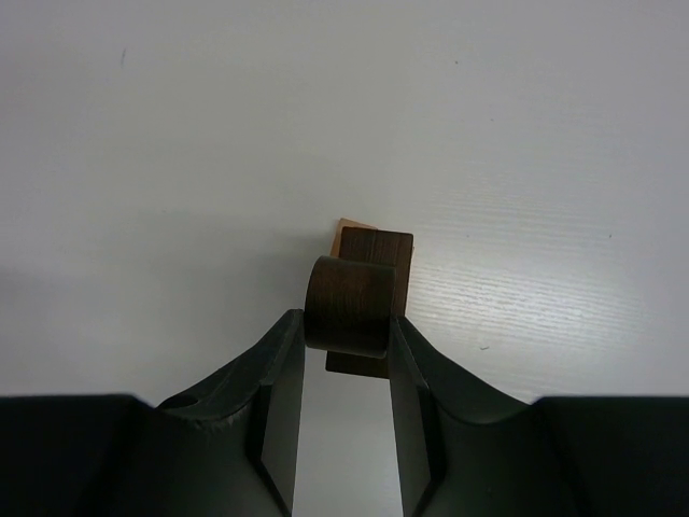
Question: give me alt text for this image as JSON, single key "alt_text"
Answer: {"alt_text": "Wrist camera view of a black gripper holding a dark brown wooden block above other blocks on a white surface"}

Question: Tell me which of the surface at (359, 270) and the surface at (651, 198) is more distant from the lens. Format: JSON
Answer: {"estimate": "surface at (651, 198)"}

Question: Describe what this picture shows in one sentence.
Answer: A black two-finger gripper holds a dark brown rounded wooden block over a dark brown rectangular block, with a bit of a lighter tan piece showing behind it, on a white surface.

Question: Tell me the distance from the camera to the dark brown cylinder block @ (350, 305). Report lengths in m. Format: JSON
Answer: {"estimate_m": 0.145}

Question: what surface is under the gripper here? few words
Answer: Plain white tabletop-like surface

